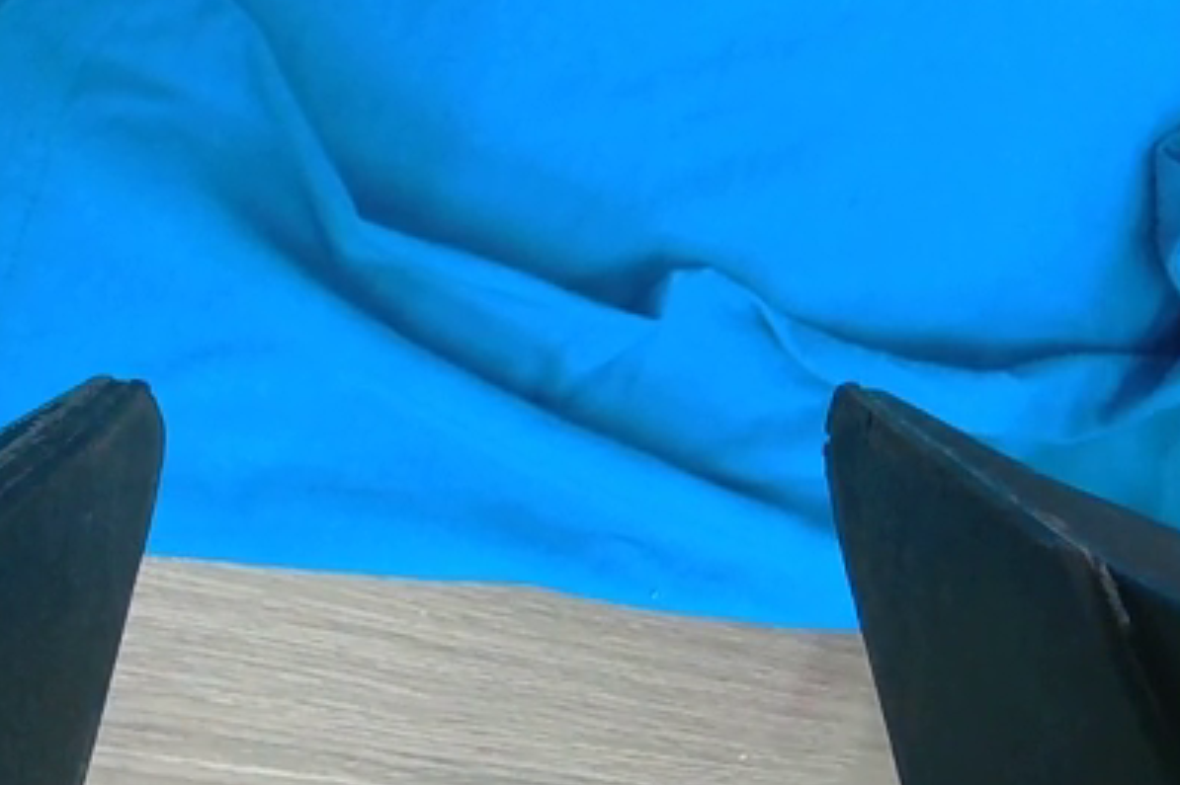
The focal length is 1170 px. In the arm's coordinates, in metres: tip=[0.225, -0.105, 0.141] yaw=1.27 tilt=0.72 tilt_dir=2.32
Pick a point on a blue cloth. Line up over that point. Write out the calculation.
Blue cloth: at (502, 28)
Where the gripper would land: (270, 215)
Offset right in the picture ~ 0.056 m
Offset up in the picture ~ 0.040 m
Picture right, in the arm's axes = (cos(yaw), sin(yaw)) = (cos(1.27), sin(1.27)) = (0.296, 0.955)
Picture up, in the arm's axes = (-sin(yaw), cos(yaw)) = (-0.955, 0.296)
Move = offset right * picture right + offset up * picture up = 0.056 * (0.296, 0.955) + 0.040 * (-0.955, 0.296) = (-0.022, 0.065) m
Target = tip + move = (0.225, -0.105) + (-0.022, 0.065) = (0.203, -0.040) m
Length of the move = sqrt((-0.022)**2 + 0.065**2) = 0.069 m
Lined up before moving (within 0.02 m)? 0.069 >= 0.02, so no
